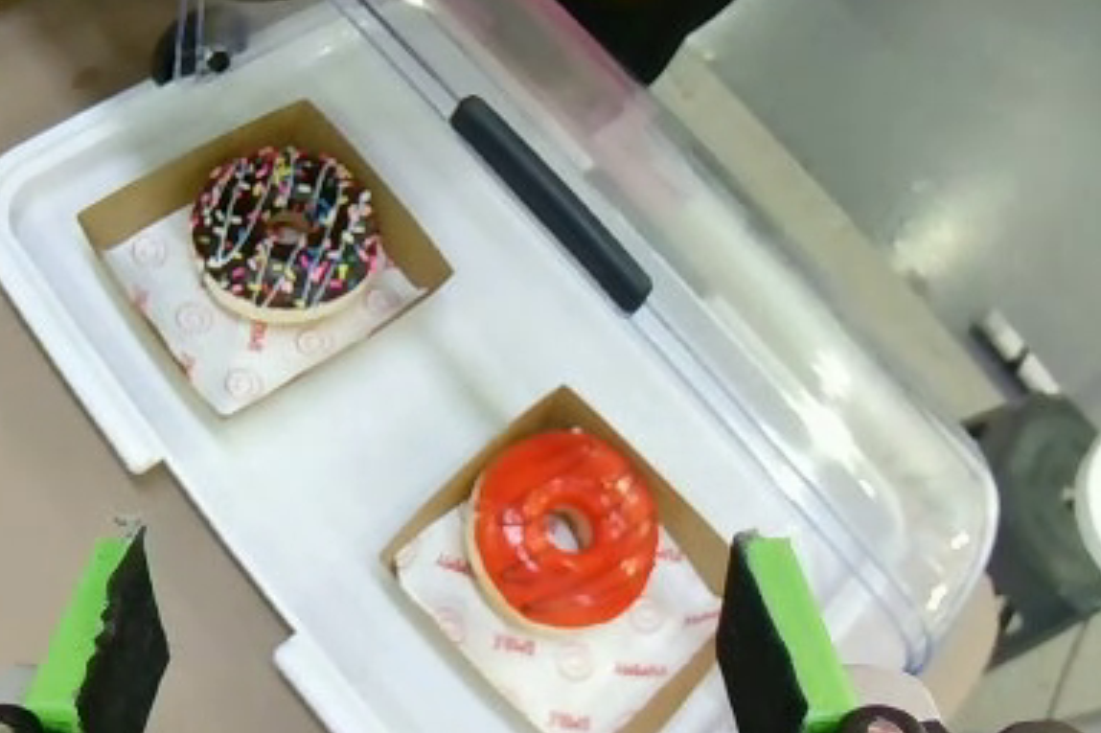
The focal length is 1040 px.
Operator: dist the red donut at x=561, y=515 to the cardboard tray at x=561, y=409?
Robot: 2 in
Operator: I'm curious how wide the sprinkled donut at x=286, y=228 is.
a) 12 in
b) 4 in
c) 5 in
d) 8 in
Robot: b
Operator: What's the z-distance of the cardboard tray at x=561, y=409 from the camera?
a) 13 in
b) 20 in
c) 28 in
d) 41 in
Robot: b
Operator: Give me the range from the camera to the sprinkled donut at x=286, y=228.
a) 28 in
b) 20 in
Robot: b
